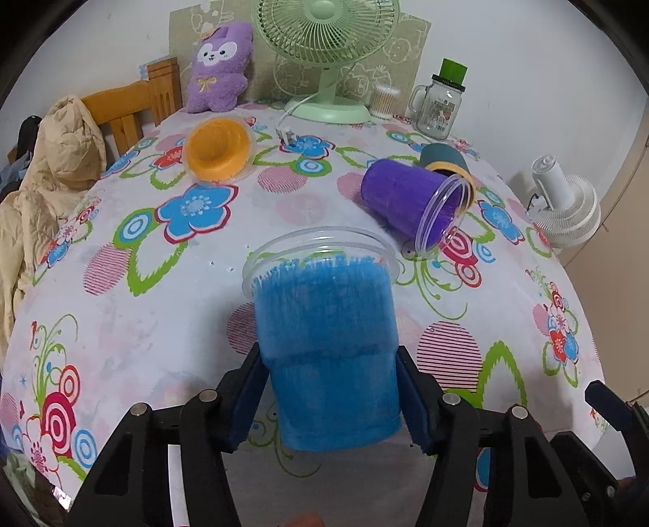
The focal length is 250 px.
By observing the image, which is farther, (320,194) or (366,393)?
(320,194)

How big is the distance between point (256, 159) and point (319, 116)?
19.0 cm

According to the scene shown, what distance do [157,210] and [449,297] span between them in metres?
0.281

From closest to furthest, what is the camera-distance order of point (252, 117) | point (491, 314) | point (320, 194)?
point (491, 314) → point (320, 194) → point (252, 117)

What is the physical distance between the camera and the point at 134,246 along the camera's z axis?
172 mm

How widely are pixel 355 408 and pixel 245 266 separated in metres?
0.129

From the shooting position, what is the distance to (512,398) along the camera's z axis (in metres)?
0.137

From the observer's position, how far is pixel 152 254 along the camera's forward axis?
0.556 ft

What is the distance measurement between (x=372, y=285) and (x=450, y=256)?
0.157 meters

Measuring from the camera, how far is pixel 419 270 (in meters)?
0.196

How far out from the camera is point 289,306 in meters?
0.089

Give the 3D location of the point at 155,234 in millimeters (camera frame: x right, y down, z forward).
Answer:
(-154, -44, 183)

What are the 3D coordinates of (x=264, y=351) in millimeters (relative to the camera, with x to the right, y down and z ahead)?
(-25, 28, 96)

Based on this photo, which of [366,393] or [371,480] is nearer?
[366,393]

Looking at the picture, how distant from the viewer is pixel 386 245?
0.206 m

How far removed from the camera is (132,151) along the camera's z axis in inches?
10.81

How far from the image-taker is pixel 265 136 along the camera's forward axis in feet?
1.024

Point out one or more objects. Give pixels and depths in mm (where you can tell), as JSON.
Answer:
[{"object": "orange cup", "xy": [217, 148], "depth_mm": 241}, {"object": "blue cup", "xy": [325, 345], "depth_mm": 84}, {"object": "beige jacket", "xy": [53, 162]}, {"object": "purple cup", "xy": [414, 201], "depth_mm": 166}]
